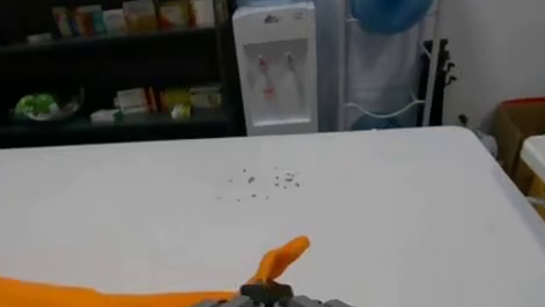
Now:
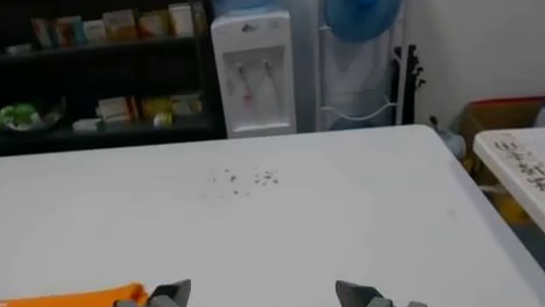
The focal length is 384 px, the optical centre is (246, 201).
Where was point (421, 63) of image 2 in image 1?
[452, 58]
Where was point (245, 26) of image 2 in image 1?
[268, 17]
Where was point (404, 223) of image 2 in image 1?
[441, 237]
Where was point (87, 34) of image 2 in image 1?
[107, 23]
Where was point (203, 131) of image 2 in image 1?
[221, 124]
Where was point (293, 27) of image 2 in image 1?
[318, 18]
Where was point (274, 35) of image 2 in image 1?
[298, 27]
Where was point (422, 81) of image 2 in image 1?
[453, 78]
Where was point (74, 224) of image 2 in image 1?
[81, 223]
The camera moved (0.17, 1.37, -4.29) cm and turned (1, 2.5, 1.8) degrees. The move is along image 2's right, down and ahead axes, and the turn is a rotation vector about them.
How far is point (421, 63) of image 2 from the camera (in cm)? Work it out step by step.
Same point in image 1: (452, 58)
Lens distortion: small
Corrected for the turn = (452, 58) rotated by (-1, -2.5, -1.8) degrees = (425, 63)
Parallax in x = 425 - 421 = 4 px, too small to triangulate
Estimated depth ≈ 175.1 cm
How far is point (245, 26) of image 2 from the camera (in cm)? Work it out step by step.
Same point in image 1: (268, 17)
Lens distortion: small
Corrected for the turn = (268, 17) rotated by (-1, -2.5, -1.8) degrees = (245, 25)
Parallax in y = 25 - 26 = -1 px, too small to triangulate
Estimated depth ≈ 139.4 cm
